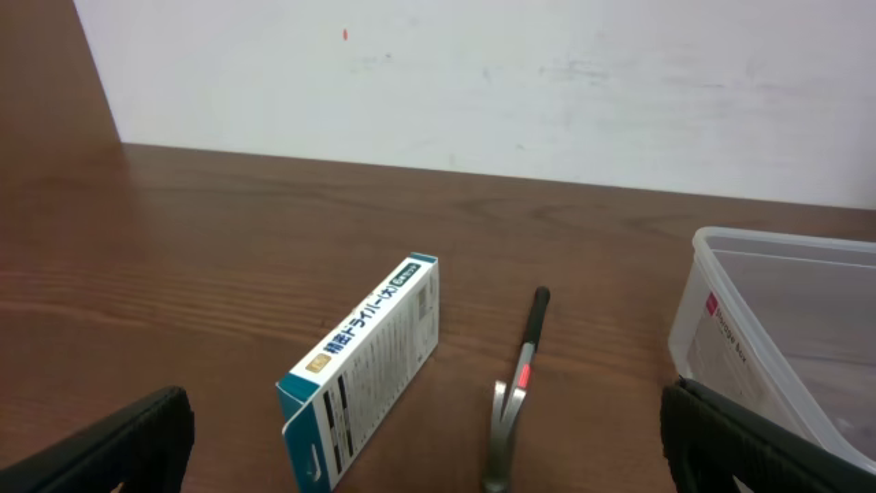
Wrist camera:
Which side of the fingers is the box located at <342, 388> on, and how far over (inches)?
left 1.9 inches
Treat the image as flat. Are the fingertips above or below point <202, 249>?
below
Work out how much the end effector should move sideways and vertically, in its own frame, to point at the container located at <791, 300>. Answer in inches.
right 9.8 inches, down 3.9 inches
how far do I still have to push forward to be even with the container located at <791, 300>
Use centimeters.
19.3 centimeters
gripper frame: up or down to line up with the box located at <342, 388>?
down
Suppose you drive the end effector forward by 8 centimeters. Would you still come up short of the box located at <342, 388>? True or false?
true
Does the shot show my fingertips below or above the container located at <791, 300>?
below
